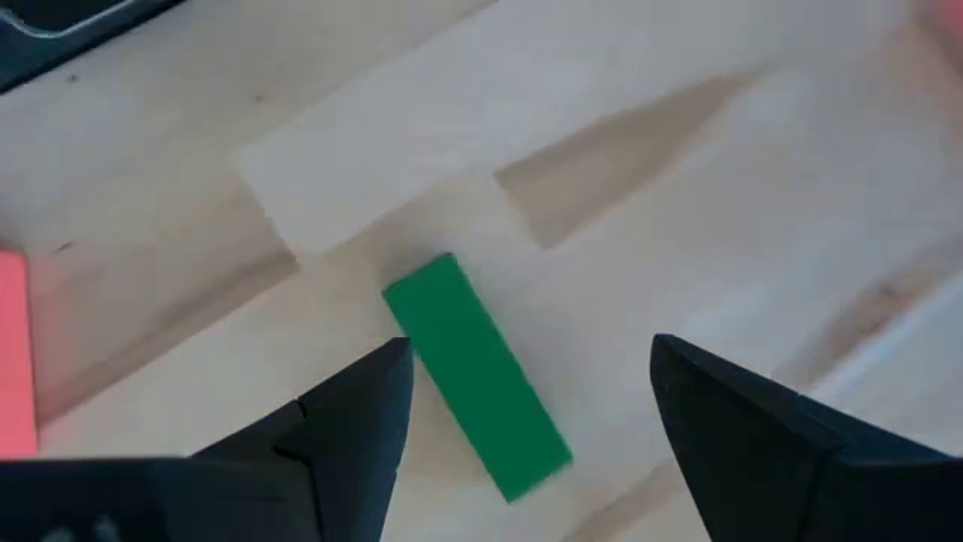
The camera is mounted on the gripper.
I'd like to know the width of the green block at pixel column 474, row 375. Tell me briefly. Something like 1.0 inches.
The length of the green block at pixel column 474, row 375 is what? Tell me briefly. Approximately 3.0 inches.
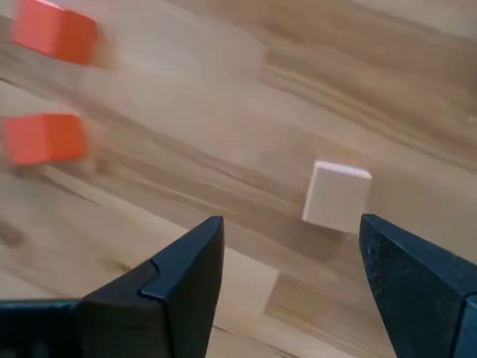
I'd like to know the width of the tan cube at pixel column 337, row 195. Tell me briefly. Something like 1.2 inches.
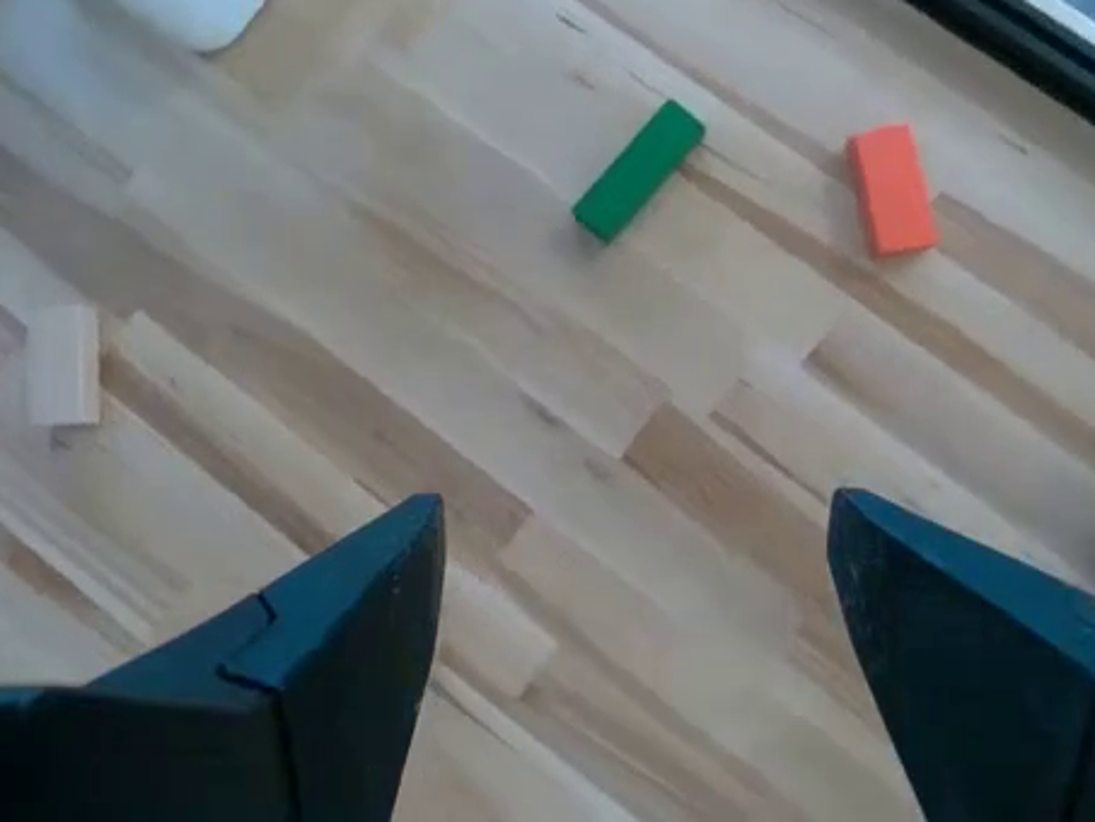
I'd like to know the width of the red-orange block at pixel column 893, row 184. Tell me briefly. Something like 1.4 inches.
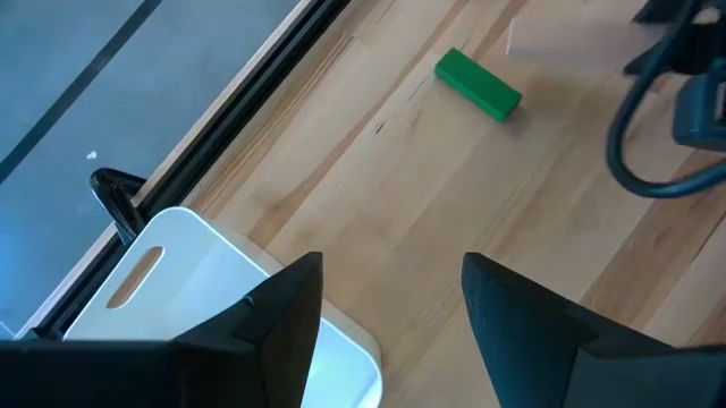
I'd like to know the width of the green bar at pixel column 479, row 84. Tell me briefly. Something like 1.1 inches.
